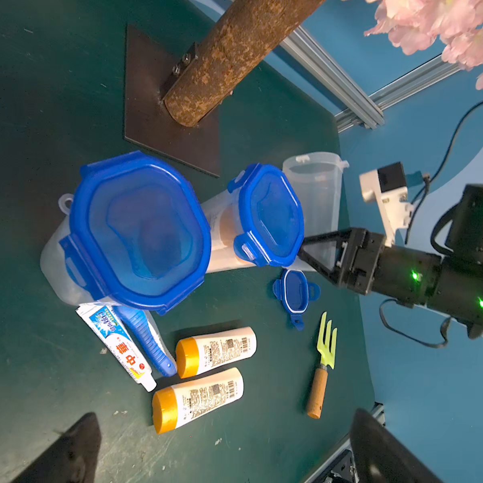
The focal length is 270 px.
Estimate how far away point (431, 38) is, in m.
0.246
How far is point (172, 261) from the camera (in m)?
0.167
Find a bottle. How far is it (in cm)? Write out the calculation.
Pixel: (216, 348)
Opposite edges: (211, 334), (219, 365)
Apparent size = sqrt((219 - 211)^2 + (365 - 334)^2) = 32 px
Real size: about 3.7 cm
Depth = focal length * real size / apparent size = 270 * 3.7 / 32 = 31.2 cm
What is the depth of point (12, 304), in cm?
22.3
